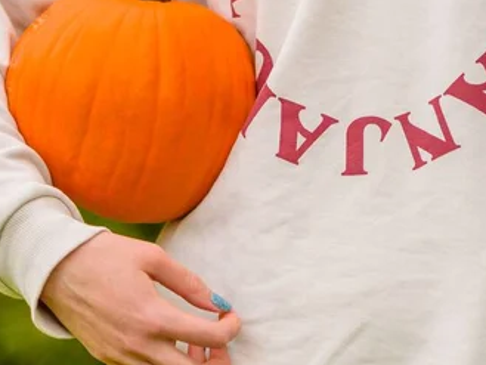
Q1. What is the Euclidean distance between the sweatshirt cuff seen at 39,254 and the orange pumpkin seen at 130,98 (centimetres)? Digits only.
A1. 14.5

